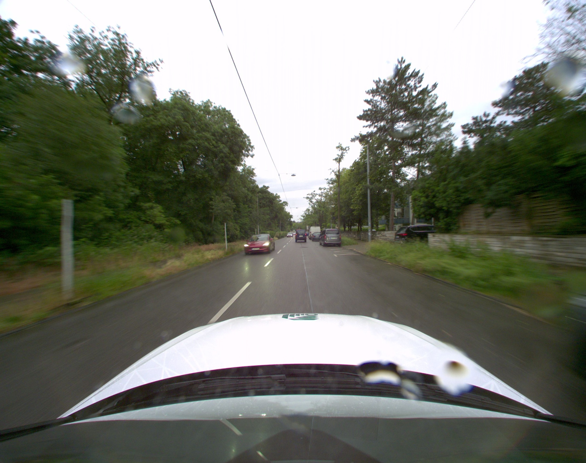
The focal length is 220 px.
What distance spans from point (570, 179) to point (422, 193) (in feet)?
23.5

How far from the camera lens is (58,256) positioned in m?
9.19

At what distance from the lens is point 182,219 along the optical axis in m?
23.2

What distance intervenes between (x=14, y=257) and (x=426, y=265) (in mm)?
15253

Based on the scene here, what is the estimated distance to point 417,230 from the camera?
1681 centimetres

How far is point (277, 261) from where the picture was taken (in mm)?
11246

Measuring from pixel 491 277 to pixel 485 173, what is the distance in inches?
311

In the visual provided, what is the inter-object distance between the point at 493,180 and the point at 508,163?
368cm

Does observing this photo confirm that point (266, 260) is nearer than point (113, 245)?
Yes

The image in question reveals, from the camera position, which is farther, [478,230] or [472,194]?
[478,230]

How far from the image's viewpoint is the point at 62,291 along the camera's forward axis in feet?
16.6

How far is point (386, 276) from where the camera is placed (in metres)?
7.18

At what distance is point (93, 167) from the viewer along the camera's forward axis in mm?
5416

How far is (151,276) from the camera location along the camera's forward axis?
7.74 m

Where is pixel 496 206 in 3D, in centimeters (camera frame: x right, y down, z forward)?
(804, -95, 884)

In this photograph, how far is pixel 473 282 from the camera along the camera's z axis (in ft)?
18.5

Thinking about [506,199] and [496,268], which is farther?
[506,199]

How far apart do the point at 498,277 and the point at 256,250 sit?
13203mm

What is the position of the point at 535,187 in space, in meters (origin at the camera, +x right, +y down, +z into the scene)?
(8.77, -1.53, 8.06)

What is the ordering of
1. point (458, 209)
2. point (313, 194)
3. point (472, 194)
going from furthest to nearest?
point (313, 194) → point (458, 209) → point (472, 194)

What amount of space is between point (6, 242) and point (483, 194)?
62.8 feet

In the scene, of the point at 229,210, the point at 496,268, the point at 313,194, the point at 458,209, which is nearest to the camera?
the point at 496,268

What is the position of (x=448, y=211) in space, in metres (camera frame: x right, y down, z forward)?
(9.05, -1.10, 13.12)
